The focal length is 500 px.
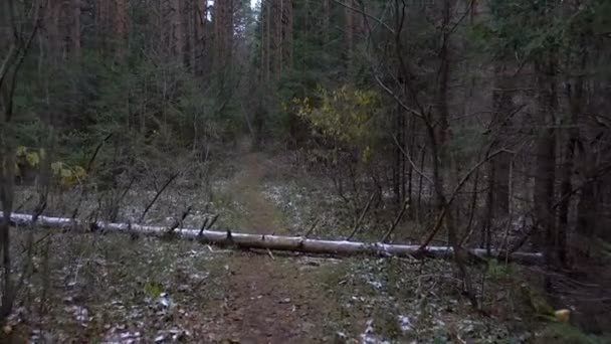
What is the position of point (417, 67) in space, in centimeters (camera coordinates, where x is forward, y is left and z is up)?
(1051, -235, 218)

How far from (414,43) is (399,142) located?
215cm

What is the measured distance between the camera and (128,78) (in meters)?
15.5

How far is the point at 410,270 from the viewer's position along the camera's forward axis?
802 cm

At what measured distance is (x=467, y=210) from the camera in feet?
28.7

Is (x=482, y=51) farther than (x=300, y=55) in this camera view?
No

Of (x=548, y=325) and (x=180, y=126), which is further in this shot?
(x=180, y=126)

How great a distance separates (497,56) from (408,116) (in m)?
4.65

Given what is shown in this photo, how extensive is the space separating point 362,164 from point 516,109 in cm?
595

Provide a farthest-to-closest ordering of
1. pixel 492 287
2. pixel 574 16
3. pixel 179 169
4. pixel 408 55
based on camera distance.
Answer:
pixel 179 169 → pixel 408 55 → pixel 492 287 → pixel 574 16

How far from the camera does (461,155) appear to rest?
26.6 ft

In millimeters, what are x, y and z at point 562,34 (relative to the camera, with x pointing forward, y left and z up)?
(5090, -2611, 1395)

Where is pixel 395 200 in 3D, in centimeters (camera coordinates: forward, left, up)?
(1166, -210, -67)

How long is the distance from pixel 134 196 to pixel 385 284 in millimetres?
7450

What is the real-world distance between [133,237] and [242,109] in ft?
59.4

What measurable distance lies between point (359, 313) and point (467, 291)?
5.37 ft

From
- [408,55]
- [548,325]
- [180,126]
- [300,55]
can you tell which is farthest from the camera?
[300,55]

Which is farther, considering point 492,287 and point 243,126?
point 243,126

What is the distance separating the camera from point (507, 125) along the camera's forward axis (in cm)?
670

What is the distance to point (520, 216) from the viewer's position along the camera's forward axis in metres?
7.99

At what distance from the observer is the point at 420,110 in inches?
255

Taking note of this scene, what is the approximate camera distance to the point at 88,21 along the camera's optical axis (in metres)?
22.4

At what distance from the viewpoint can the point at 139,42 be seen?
19.2 m
